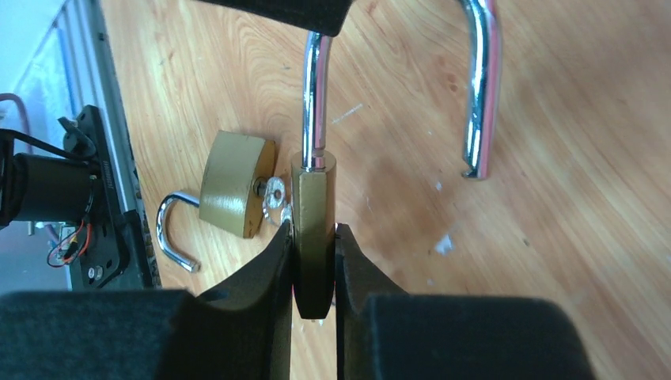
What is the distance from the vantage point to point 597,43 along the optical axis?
0.463 ft

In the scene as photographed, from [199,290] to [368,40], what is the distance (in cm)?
21.4

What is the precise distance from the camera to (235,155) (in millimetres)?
228

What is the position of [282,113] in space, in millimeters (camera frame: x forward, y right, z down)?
(233, -34, -51)

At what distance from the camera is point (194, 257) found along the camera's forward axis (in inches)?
10.44

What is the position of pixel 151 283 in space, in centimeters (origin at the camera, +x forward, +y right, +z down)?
(29.8, -15.9, 8.4)

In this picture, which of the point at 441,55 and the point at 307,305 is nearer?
the point at 307,305

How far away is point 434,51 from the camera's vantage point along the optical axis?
7.07 inches

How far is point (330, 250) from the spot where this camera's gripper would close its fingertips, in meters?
0.034

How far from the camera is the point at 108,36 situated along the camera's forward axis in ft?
1.296

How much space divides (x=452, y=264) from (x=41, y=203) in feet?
1.152

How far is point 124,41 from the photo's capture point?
37.0cm

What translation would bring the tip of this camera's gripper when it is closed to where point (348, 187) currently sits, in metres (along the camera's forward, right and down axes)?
(0.049, 0.015, -0.020)

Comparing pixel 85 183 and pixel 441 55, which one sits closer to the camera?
pixel 441 55

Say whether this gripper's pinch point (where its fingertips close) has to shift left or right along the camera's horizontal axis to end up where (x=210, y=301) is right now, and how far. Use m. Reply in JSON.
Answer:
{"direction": "left", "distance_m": 0.018}

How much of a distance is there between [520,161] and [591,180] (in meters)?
0.027

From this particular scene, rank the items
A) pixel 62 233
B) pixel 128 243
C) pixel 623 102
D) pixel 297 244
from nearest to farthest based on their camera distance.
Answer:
pixel 297 244
pixel 623 102
pixel 128 243
pixel 62 233

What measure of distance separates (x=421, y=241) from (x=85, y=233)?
0.341 meters

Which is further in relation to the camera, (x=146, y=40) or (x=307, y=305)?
(x=146, y=40)

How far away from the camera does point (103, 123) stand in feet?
1.228

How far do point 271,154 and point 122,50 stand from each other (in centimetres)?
27.4

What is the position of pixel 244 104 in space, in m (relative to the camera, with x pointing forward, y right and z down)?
(0.254, -0.065, -0.063)

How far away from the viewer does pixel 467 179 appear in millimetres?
162

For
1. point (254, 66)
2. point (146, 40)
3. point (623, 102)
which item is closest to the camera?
point (623, 102)

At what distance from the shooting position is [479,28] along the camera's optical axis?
10.1 cm

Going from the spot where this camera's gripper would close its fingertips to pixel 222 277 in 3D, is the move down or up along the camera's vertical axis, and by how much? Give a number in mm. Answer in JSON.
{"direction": "down", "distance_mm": 45}

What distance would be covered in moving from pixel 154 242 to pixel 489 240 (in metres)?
0.268
